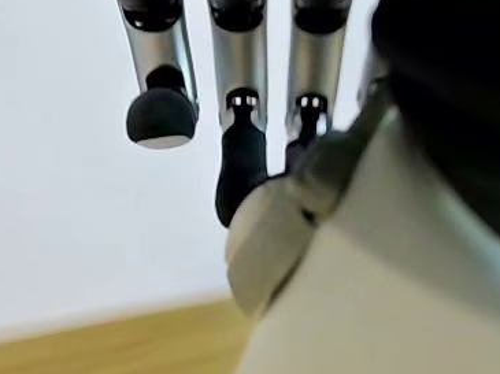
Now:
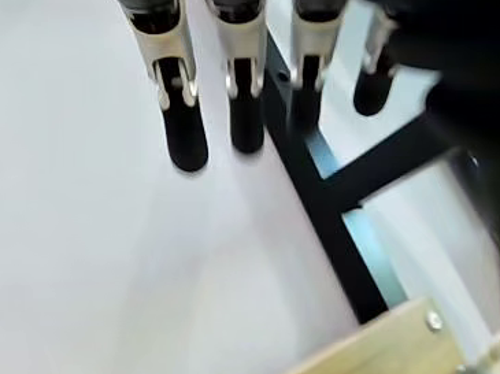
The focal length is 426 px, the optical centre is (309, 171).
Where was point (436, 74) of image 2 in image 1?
on the gripper
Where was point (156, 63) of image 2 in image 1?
on the gripper
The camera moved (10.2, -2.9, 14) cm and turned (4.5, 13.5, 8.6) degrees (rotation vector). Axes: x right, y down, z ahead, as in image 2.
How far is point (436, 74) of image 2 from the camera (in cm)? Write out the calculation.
In image 1: it moves with the camera, so can't triangulate
Depth by eye: about 6.2 cm
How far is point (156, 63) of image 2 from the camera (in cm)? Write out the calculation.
In image 1: it moves with the camera, so can't triangulate
Depth by eye: about 14.3 cm
